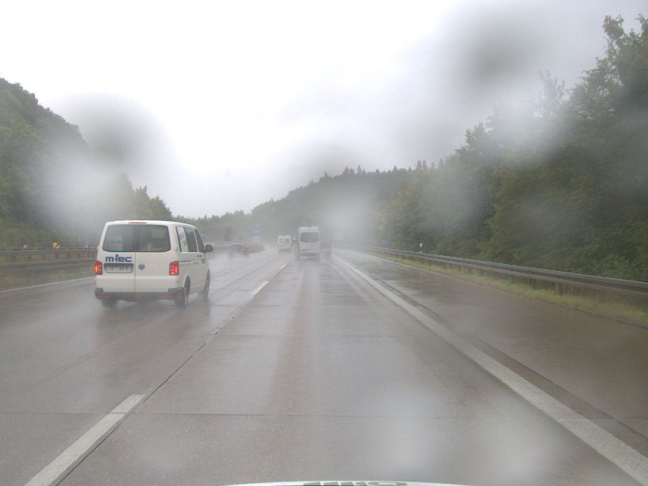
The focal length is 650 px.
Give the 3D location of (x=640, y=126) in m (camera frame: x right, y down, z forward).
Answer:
(10.51, -3.68, 21.74)

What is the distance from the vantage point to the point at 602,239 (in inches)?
927

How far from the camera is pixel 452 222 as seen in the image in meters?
52.3

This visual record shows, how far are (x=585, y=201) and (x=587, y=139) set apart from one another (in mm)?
2644

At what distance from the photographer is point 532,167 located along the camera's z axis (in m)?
31.8

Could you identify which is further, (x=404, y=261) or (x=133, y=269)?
(x=404, y=261)

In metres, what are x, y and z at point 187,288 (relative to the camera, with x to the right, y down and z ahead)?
(-3.03, 0.95, 14.52)

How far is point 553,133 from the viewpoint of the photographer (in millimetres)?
28971

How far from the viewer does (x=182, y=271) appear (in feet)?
42.5

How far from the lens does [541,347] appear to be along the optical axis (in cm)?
936

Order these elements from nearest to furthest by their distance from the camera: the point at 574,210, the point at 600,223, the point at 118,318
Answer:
the point at 118,318
the point at 600,223
the point at 574,210

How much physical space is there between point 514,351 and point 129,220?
773 cm

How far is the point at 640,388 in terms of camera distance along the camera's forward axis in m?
6.73

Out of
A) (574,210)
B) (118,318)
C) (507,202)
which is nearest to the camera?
(118,318)

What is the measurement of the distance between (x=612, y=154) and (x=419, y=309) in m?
15.9

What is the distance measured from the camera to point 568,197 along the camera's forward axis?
2731 centimetres

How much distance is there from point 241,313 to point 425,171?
5471 centimetres

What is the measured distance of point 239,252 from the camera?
60.0 m

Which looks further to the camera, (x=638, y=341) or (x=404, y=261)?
(x=404, y=261)

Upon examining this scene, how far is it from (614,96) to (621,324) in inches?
456

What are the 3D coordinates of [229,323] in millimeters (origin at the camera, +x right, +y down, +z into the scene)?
(-1688, 1364, 11644)

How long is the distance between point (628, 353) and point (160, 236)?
335 inches

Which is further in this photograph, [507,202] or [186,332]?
[507,202]
